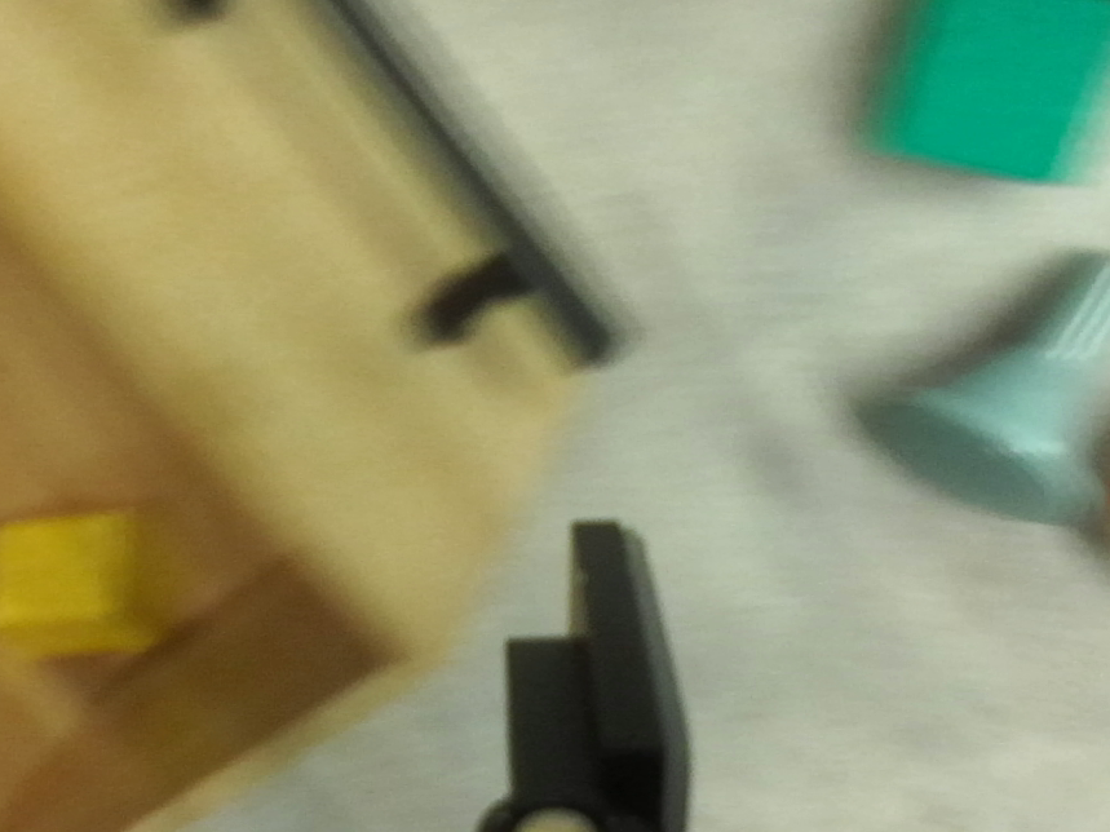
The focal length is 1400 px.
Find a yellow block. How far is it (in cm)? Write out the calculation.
Position in the image: (63, 585)
Edge pixels: (69, 515), (76, 658)
Size in the image = √((76 − 69)² + (658 − 515)²) = 143 px
Physical size ≈ 4.0 cm
Depth = focal length × physical size ÷ size in the image = 1400 × 4.0 ÷ 143 = 39.2 cm
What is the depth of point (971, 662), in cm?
37.4
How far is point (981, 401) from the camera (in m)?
0.300
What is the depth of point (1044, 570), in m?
0.356
